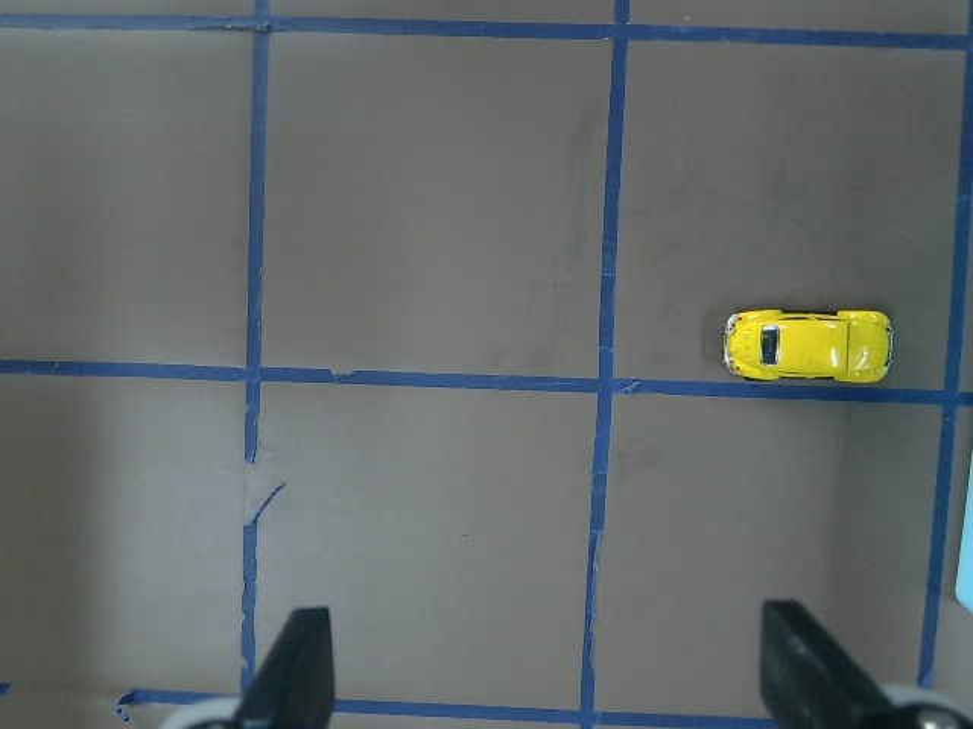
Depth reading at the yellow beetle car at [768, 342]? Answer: The z-distance from the camera to the yellow beetle car at [768, 342] is 453 millimetres.
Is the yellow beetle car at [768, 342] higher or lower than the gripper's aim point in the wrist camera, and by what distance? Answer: In the gripper's frame, the yellow beetle car at [768, 342] sits relative to its pointing line, up or down, at 45 millimetres up.
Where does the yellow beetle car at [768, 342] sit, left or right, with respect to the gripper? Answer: With the gripper as reference, the yellow beetle car at [768, 342] sits to the right.
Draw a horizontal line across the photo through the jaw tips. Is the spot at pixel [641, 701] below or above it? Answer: The spot at pixel [641, 701] appears below the jaw tips in the photo.
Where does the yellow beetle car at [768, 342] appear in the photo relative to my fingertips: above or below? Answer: The yellow beetle car at [768, 342] appears above the fingertips in the photo.
